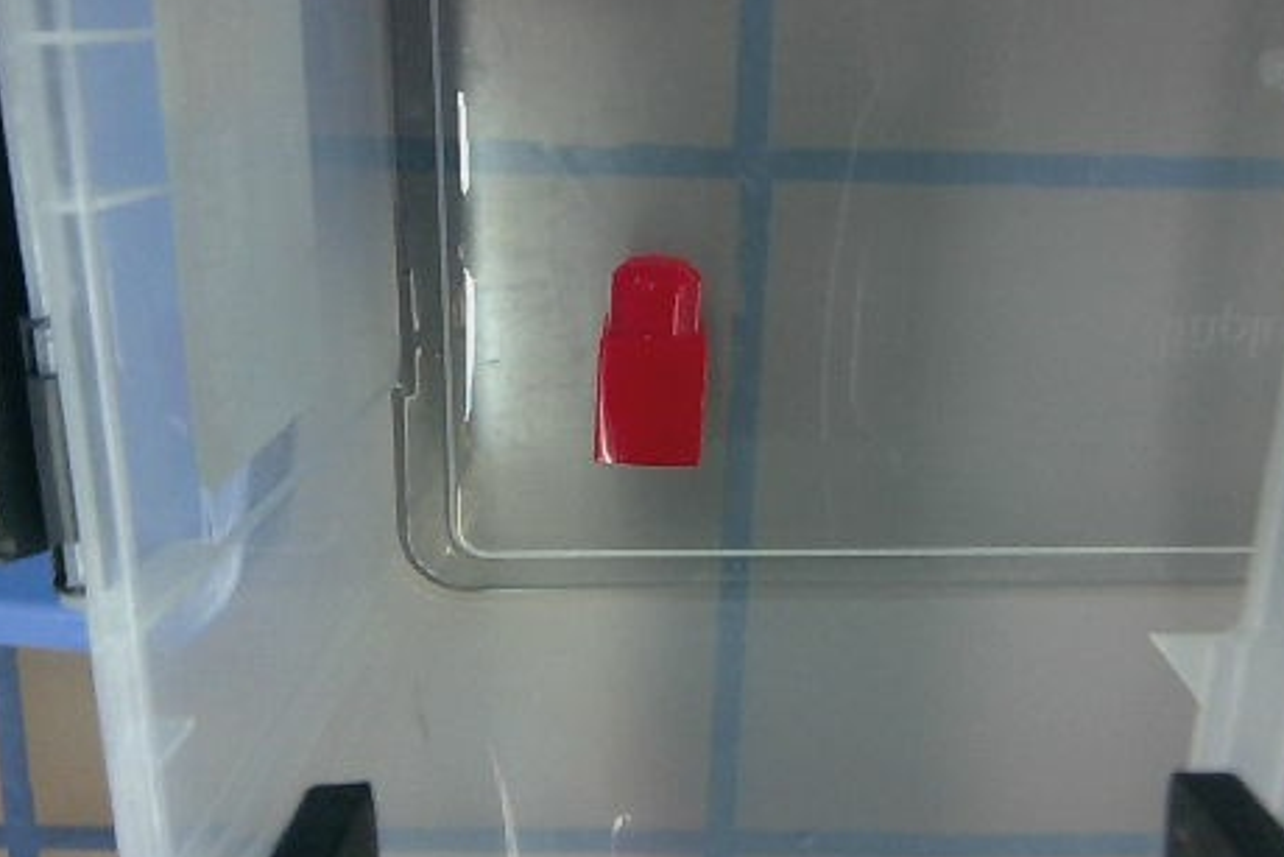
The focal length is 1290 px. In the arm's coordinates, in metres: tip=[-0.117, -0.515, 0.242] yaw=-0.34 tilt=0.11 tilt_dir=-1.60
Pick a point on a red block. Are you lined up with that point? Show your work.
Red block: at (651, 341)
Going straight down, the gripper lands at: (686, 384)
Gap right in the picture ≈ -0.010 m
Gap up in the picture ≈ 0.012 m
Picture right, in the arm's axes = (cos(yaw), sin(yaw)) = (cos(-0.34), sin(-0.34)) = (0.943, -0.333)
Picture up, in the arm's axes = (-sin(yaw), cos(yaw)) = (0.333, 0.943)
Move = gap right × picture right + gap up × picture up = -0.010 × (0.943, -0.333) + 0.012 × (0.333, 0.943) = (-0.005, 0.015) m
Goal = tip + move = (-0.117, -0.515) + (-0.005, 0.015) = (-0.122, -0.500) m
Length of the move = √((-0.005)² + 0.015²) = 0.016 m
Lined up (within 0.02 m)? 0.016 < 0.02, so yes
